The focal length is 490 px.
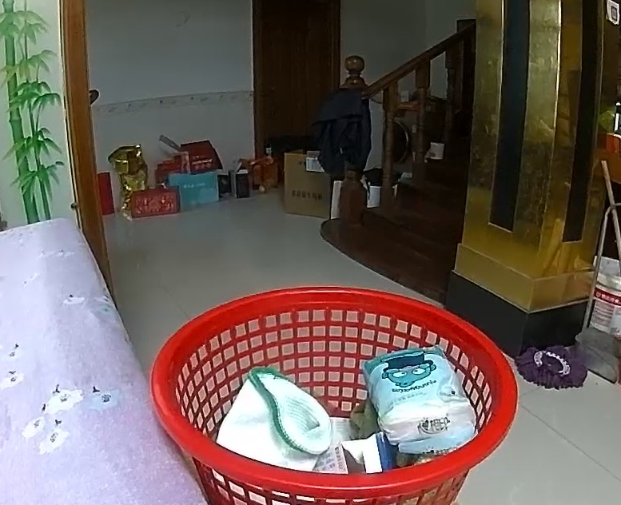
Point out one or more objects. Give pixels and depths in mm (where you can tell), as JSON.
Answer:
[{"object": "pale blue tissue pack", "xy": [419, 399], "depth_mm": 252}, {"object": "gold pillar", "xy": [531, 88], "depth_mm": 1615}, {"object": "white green-edged cloth", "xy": [280, 419], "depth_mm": 255}, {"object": "red mesh basket", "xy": [336, 447]}]

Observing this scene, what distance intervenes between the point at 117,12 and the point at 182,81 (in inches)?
36.98

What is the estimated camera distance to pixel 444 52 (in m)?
3.279

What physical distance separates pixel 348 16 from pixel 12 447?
17.650 ft

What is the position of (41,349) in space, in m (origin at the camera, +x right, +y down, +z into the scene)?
(-0.211, 0.067, 0.340)

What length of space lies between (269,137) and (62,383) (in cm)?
472.7

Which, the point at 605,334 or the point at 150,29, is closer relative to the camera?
the point at 605,334

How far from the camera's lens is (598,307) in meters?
1.914

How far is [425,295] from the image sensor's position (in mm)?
2366

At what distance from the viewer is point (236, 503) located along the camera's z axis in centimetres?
20.9

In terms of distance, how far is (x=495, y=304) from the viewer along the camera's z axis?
6.318 feet

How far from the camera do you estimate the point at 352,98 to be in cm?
292.2

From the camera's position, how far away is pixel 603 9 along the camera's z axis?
1.521 m

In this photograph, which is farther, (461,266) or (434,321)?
(461,266)

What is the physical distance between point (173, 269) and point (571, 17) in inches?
93.12

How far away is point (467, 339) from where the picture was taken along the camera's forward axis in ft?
1.021

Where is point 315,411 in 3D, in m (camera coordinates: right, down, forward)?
(0.003, 0.089, 0.267)

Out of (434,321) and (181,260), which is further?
(181,260)
